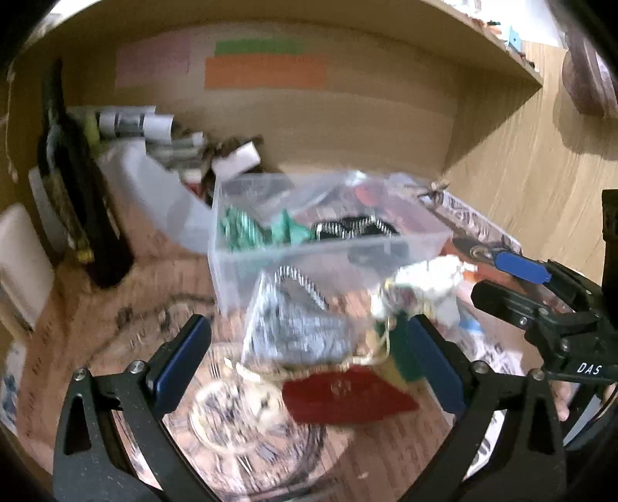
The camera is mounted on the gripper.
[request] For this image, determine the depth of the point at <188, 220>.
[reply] 11.7 in
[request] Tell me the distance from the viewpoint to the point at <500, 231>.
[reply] 13.7 in
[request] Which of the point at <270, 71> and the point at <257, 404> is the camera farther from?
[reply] the point at <270, 71>
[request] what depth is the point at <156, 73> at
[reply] 9.8 in
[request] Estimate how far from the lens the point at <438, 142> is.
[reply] 17.4 in
